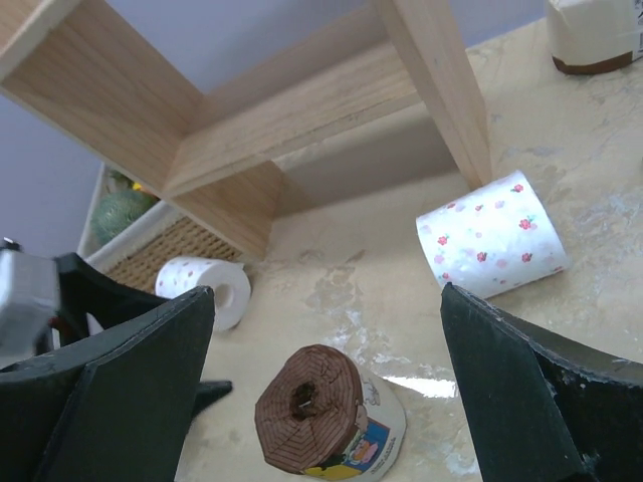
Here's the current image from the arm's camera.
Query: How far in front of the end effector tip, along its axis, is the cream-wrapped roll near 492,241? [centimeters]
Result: Around 15.7cm to go.
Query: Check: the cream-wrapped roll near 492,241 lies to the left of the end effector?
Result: No
